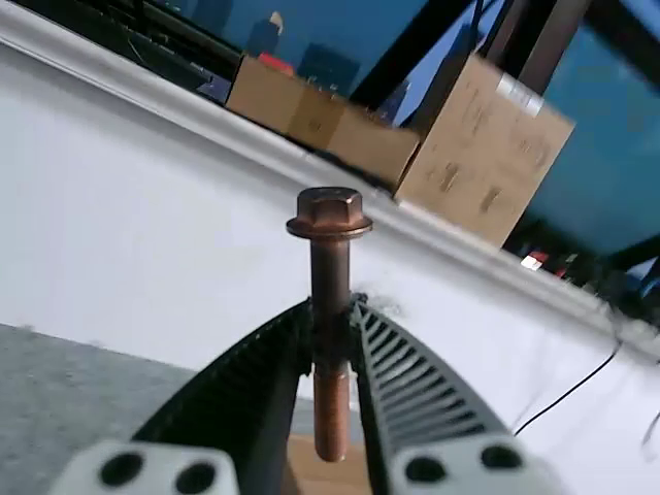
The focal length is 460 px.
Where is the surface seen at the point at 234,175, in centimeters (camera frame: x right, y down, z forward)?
(-9.7, -7.2, 46.8)

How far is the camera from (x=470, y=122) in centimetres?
51.2

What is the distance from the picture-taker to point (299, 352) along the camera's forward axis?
0.121 metres

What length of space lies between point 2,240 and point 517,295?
0.581 meters

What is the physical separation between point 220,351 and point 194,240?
0.131 m

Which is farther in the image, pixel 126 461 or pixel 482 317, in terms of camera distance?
pixel 482 317

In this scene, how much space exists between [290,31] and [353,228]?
2.258 feet

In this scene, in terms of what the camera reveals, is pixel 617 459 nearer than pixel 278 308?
No

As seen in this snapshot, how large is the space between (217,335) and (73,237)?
17.4 centimetres

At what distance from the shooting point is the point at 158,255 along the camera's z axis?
1.528 feet

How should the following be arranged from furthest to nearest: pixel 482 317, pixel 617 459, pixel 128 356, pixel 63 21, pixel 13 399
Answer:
pixel 617 459 > pixel 482 317 > pixel 128 356 > pixel 63 21 > pixel 13 399

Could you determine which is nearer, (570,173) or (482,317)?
(482,317)

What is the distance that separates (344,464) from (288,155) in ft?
0.988

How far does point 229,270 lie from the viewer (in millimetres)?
495

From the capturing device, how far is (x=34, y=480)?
0.993 feet

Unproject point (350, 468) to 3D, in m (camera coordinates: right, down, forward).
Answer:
(0.018, 0.211, 0.446)

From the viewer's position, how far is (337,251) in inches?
4.67

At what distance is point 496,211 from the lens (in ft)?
1.806

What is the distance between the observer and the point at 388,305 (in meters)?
0.570

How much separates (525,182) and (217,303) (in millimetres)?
380

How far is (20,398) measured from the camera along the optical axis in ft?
1.197

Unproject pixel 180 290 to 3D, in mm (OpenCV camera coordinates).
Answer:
(-156, 44, 484)

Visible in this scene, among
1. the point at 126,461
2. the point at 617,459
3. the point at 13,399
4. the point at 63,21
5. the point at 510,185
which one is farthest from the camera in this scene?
the point at 617,459
